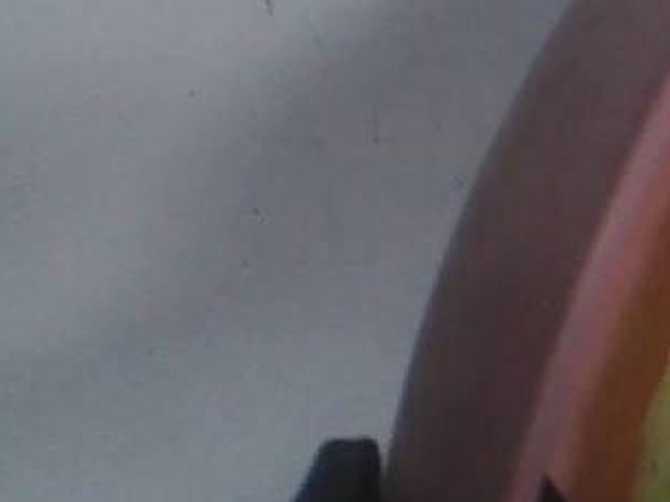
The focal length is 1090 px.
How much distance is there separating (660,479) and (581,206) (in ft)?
0.16

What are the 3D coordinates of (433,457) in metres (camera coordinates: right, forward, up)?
(0.008, 0.091, -0.017)

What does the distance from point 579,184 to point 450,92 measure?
0.665ft

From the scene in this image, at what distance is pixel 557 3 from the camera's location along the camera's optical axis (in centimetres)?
29.4

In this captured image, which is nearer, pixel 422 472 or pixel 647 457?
pixel 422 472

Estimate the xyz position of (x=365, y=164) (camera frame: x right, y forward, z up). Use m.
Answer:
(0.008, 0.276, 0.022)

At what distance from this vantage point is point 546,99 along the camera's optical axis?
0.09 meters

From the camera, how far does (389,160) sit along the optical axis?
27.9 cm

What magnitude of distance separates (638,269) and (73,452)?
0.17m

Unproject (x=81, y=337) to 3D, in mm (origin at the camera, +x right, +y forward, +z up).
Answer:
(-56, 249, -19)

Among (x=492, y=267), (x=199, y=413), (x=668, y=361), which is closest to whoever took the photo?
(x=492, y=267)

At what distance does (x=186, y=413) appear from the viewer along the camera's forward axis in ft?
0.88

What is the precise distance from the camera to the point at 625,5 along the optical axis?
90mm

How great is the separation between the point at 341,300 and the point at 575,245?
20.1 centimetres

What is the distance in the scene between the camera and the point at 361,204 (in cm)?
27.8

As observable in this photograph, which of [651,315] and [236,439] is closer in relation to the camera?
[651,315]

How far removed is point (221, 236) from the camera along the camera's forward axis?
0.26m

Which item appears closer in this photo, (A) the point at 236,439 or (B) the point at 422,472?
(B) the point at 422,472

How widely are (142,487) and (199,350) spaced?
0.116 ft

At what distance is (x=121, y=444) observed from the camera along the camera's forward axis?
26.0 centimetres

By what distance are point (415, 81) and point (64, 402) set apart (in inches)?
4.52

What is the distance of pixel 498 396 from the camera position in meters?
0.09

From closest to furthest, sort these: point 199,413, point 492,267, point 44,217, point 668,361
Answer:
point 492,267 < point 668,361 < point 44,217 < point 199,413
